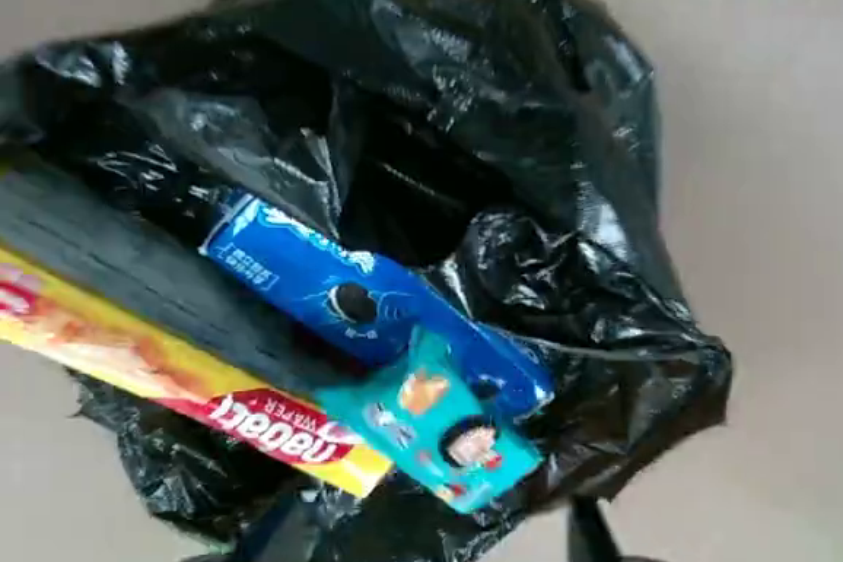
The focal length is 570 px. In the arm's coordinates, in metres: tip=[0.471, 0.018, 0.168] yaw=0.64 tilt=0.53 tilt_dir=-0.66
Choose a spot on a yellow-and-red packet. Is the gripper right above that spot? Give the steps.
Yellow-and-red packet: at (50, 317)
Going straight down, the gripper lands at: (413, 293)
Offset right in the image ≈ -0.124 m
Offset up in the image ≈ 0.025 m, ignoring height (the point only appears below the landing spot because of the viewpoint)
Image right, in the arm's axes = (cos(yaw), sin(yaw)) = (cos(0.64), sin(0.64)) = (0.802, 0.597)
Image up, in the arm's axes = (-sin(yaw), cos(yaw)) = (-0.597, 0.802)
Move = offset right * image right + offset up * image up = -0.124 * (0.802, 0.597) + 0.025 * (-0.597, 0.802) = (-0.114, -0.054) m
New position = tip + move = (0.471, 0.018) + (-0.114, -0.054) = (0.357, -0.036) m
Distance to move = sqrt((-0.114)^2 + (-0.054)^2) = 0.126 m
Lined up (within 0.02 m)? 0.126 >= 0.02, so no
